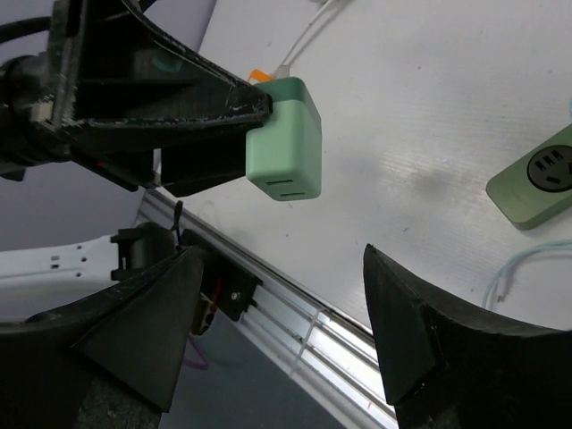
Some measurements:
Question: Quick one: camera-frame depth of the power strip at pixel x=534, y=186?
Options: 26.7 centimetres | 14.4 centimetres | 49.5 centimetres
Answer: 26.7 centimetres

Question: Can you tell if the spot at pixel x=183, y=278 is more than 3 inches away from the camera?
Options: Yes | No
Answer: Yes

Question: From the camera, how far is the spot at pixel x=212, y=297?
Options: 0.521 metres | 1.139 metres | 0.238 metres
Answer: 0.521 metres

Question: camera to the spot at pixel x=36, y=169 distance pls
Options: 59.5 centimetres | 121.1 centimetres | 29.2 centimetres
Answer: 59.5 centimetres

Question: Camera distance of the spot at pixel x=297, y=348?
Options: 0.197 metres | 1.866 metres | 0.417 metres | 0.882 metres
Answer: 0.417 metres

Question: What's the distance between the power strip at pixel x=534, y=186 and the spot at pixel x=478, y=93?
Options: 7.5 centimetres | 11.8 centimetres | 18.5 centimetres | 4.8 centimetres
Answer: 11.8 centimetres

